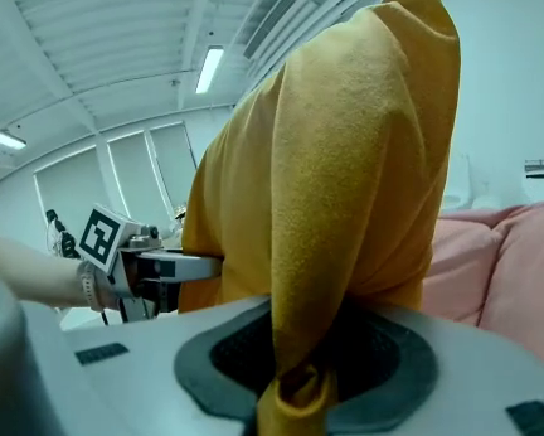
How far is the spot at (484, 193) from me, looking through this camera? Approximately 1.08 meters.
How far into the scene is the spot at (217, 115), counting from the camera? Approximately 4.00 meters.
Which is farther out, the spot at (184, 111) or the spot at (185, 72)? The spot at (184, 111).
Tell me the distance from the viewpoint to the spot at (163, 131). Approximately 3.66 meters.
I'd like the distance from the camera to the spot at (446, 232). Approximately 0.22 meters.
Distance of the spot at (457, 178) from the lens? Approximately 1.12 meters.
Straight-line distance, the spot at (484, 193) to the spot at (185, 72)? Approximately 4.03 meters.
